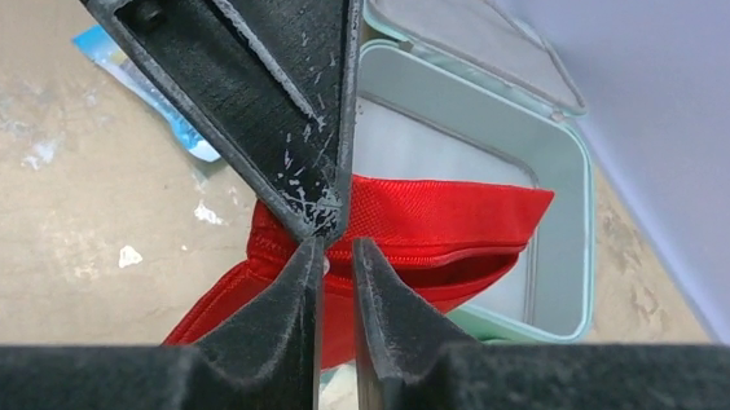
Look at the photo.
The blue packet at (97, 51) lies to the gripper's left.
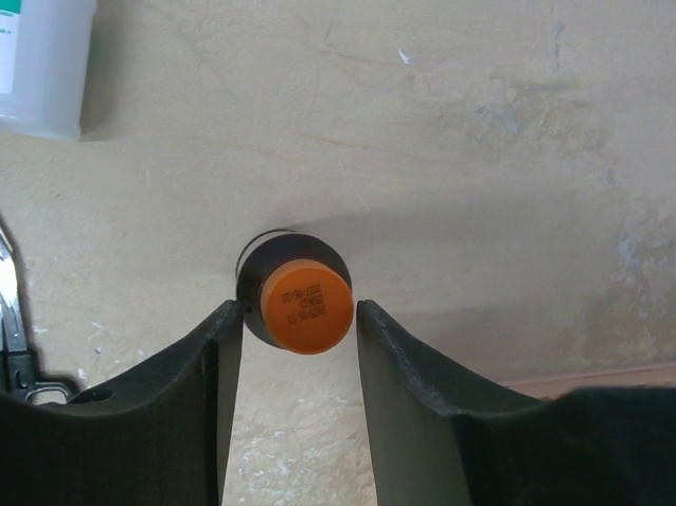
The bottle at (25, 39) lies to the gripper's left.
